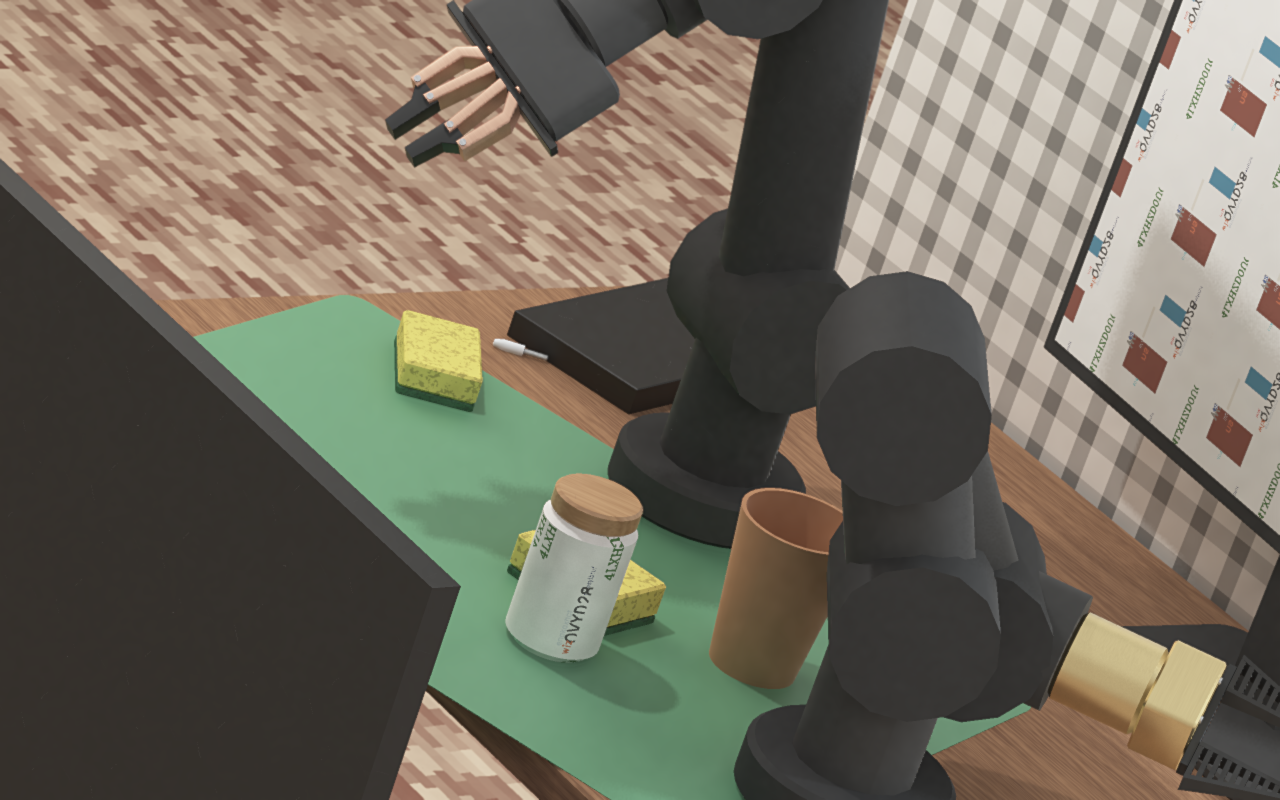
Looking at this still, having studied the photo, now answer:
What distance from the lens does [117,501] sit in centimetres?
336.8

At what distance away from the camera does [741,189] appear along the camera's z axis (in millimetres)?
3890

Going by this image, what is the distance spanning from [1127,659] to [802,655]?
244 millimetres

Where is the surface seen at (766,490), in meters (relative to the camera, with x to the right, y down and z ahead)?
(0.083, 0.059, 3.796)

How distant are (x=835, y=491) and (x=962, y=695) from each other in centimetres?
54.6

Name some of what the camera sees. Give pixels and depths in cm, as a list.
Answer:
- jar (574, 568): 369.7 cm
- plug (517, 349): 413.8 cm

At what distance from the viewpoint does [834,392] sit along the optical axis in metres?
3.491

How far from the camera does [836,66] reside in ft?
12.552

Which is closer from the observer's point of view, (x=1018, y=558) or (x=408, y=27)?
(x=1018, y=558)

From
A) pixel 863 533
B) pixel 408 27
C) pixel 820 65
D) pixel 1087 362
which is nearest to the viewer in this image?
pixel 863 533

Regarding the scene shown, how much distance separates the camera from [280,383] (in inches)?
156.58

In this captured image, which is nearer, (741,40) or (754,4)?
(754,4)

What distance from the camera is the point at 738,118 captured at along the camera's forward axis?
7109mm

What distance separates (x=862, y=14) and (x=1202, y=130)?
30.9 cm

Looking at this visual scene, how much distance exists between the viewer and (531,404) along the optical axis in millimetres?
4074

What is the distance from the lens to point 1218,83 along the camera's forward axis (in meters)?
3.983

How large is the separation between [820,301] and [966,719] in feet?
1.201

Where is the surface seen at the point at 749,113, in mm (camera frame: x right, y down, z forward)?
(73, -191, 3876)
